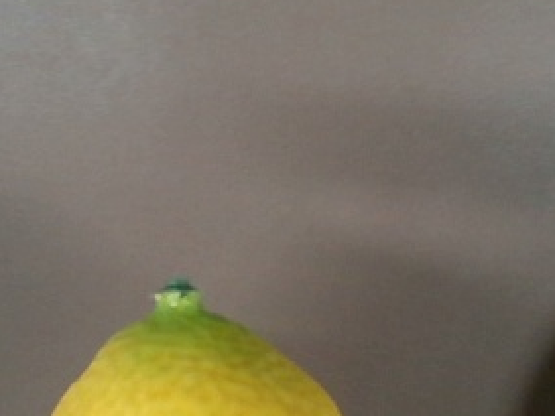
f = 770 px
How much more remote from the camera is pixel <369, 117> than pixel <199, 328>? Approx. 11.6 cm.
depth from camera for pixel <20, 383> Approx. 27.5 cm.
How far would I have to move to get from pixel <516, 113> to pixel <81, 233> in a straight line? Approx. 15.6 cm.
